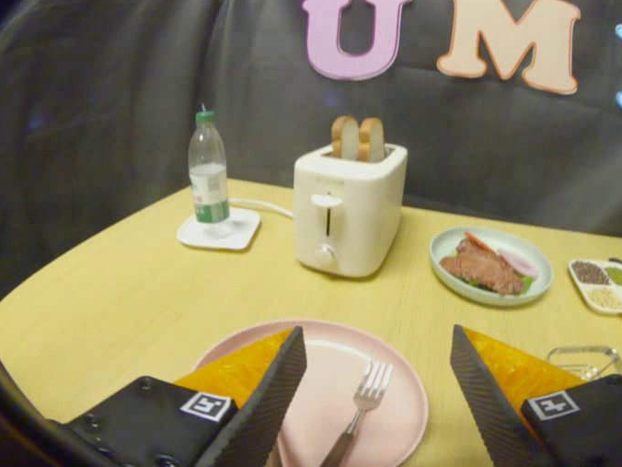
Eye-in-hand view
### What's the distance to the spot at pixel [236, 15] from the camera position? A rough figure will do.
65cm

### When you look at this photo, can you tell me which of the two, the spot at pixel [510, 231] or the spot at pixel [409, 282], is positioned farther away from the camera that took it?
the spot at pixel [510, 231]

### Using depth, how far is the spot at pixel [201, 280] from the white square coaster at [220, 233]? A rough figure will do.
12cm

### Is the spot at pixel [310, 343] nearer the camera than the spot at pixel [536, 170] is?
yes

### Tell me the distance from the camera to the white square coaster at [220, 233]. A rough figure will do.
51cm

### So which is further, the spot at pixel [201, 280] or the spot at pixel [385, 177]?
the spot at pixel [201, 280]

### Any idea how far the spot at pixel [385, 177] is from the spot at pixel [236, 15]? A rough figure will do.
80cm

